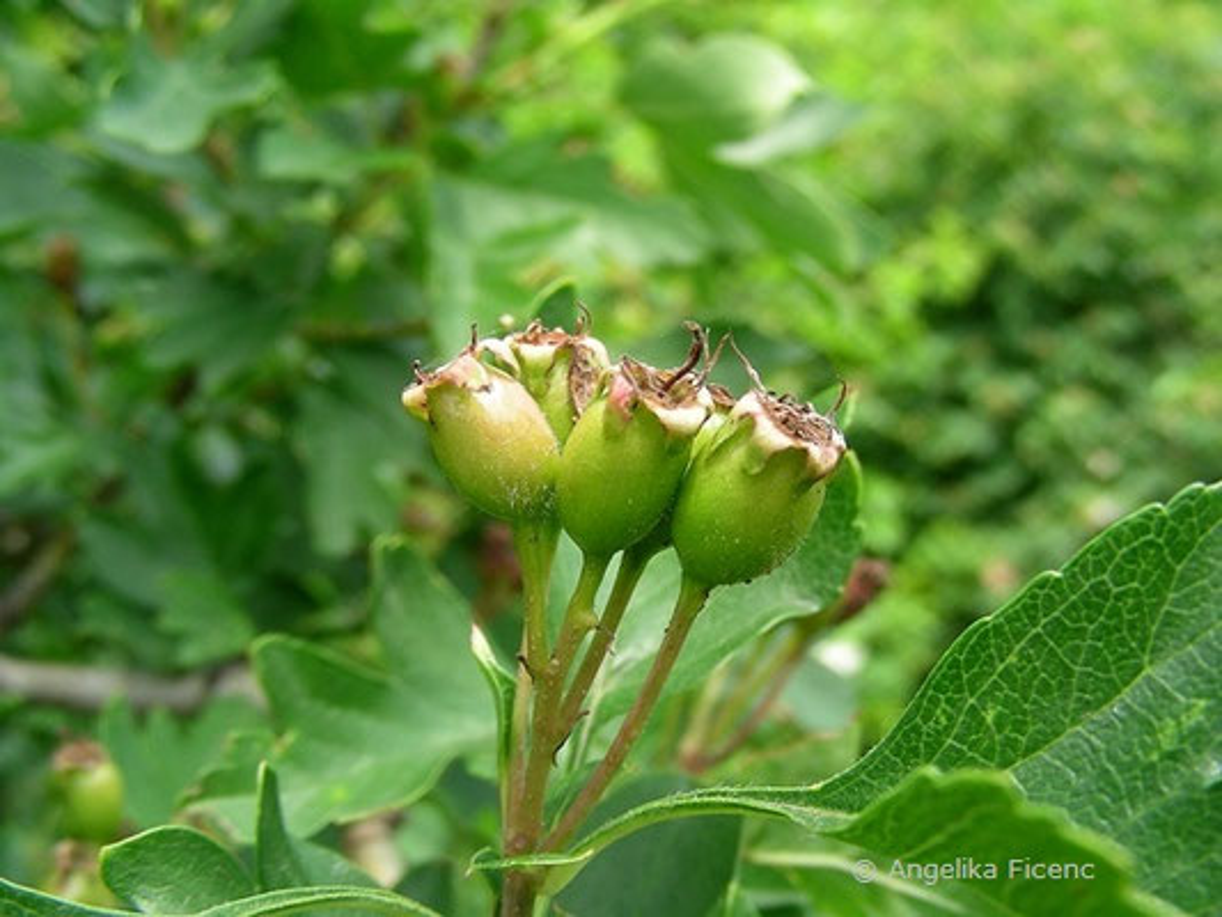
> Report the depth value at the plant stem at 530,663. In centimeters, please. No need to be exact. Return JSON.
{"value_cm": 11}
